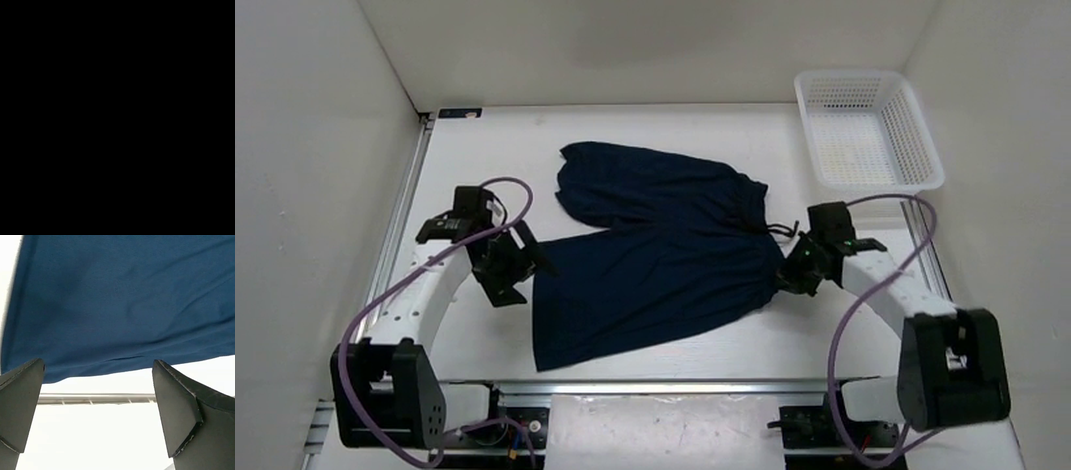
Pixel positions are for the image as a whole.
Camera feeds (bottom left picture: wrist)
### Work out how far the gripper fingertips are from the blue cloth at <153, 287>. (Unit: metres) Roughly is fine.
About 0.14 m.

